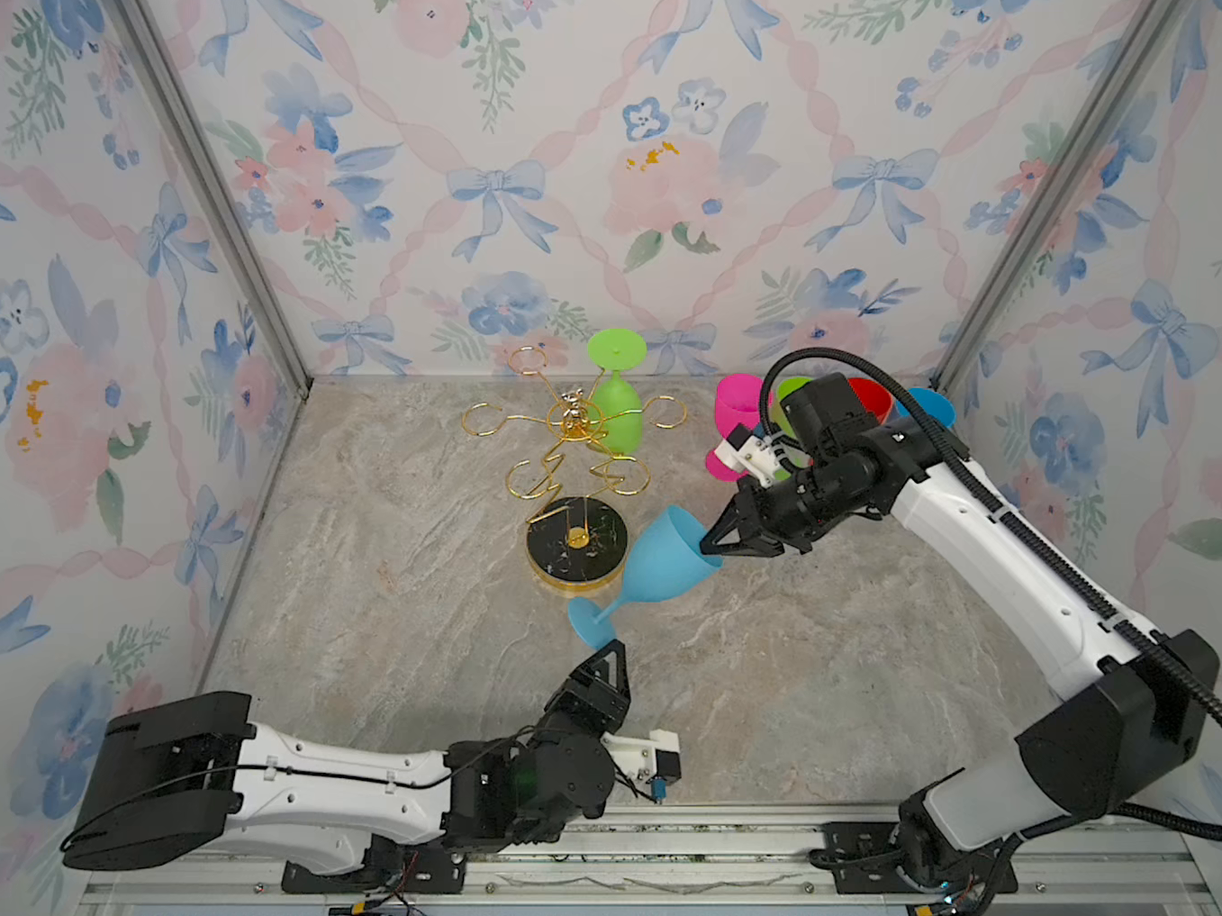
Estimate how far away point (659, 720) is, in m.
0.857
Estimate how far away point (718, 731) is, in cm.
85.1
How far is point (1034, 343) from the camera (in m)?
1.039
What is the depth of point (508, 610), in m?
0.951
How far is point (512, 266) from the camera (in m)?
1.087
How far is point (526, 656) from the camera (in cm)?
90.9
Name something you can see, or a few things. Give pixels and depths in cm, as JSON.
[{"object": "gold wire glass rack", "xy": [576, 537], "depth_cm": 99.9}]
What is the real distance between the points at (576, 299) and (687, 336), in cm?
21.3
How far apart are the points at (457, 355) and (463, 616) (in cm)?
49.8
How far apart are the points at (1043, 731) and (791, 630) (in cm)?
47.4
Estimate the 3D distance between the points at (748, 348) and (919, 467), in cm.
71.6
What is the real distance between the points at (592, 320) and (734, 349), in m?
0.268
